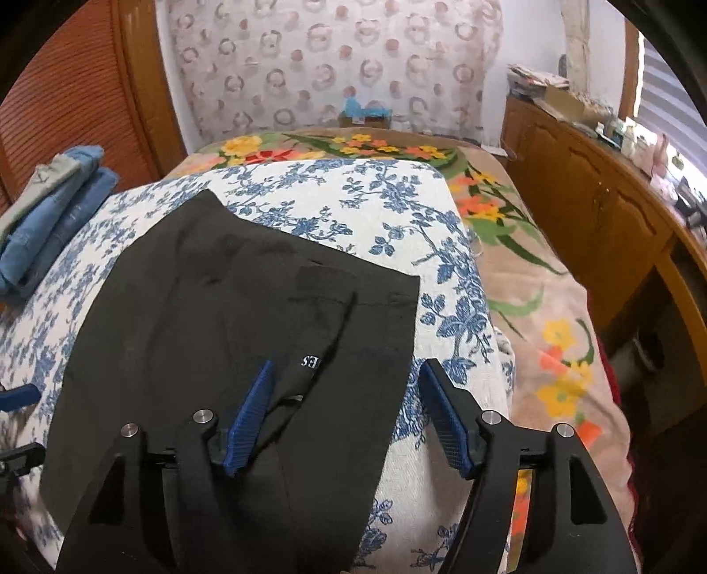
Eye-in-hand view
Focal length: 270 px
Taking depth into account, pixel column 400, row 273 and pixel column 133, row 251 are 19.7 cm apart.
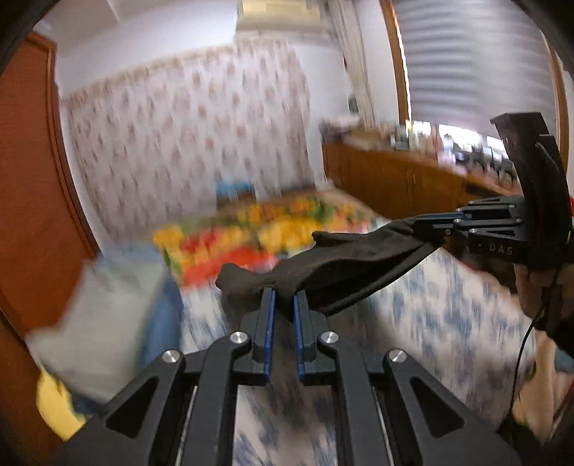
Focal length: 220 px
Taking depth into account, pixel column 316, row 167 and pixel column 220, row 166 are 101.2 cm apart.
